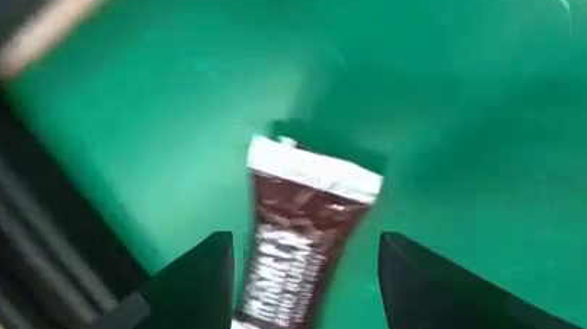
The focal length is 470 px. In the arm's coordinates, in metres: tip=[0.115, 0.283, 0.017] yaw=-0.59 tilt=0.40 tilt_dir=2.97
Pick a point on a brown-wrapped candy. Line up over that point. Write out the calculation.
Brown-wrapped candy: pixel (296, 246)
Going straight down, the gripper lands at: (329, 222)
Gap right in the image ≈ -0.009 m
Gap up in the image ≈ -0.010 m
Image right, in the arm's axes = (cos(yaw), sin(yaw)) = (cos(-0.59), sin(-0.59)) = (0.831, -0.556)
Image up, in the arm's axes = (-sin(yaw), cos(yaw)) = (0.556, 0.831)
Move = gap right · image right + gap up · image up = -0.009 · (0.831, -0.556) + (-0.010) · (0.556, 0.831) = (-0.013, -0.003) m
Target = tip + move = (0.115, 0.283) + (-0.013, -0.003) = (0.102, 0.280) m
Length of the move = √((-0.013)² + (-0.003)²) = 0.013 m
Lined up already (within 0.02 m)? 0.013 < 0.02, so yes
